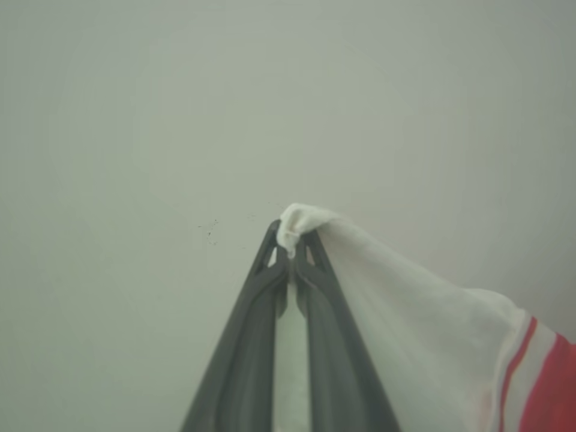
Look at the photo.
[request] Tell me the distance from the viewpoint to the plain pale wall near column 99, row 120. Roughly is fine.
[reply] Approx. 39 centimetres
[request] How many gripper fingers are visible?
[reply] Two gripper fingers are visible.
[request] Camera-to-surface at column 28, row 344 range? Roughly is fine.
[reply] Approx. 36 centimetres
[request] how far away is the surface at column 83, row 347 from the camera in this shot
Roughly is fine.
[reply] Approx. 37 centimetres
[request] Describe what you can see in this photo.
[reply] A dark gripper reaches up from the bottom of the view, with a piece of white cloth-like material at its tips. The material stretches down to the lower right, where there are red areas. Behind it is a plain, pale grey-green background with a few tiny dark specks.
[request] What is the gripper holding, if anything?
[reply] It is pinching a piece of white, cloth-like material with red areas.
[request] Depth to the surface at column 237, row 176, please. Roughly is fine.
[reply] Approx. 41 centimetres
